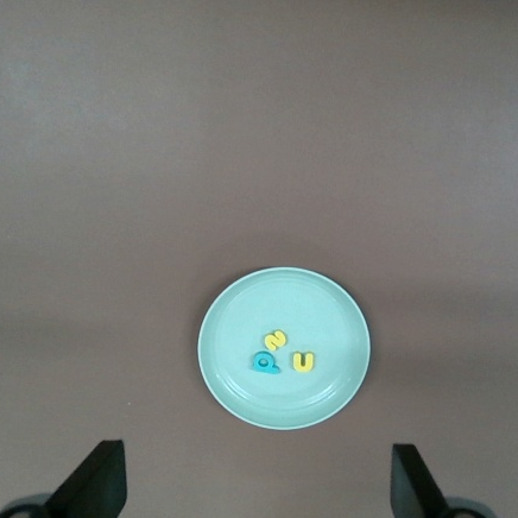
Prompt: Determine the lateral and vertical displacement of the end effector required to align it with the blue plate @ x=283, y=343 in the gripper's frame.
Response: Right 0.1 inches, down 2.1 inches

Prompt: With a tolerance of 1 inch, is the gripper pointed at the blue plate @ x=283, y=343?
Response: No

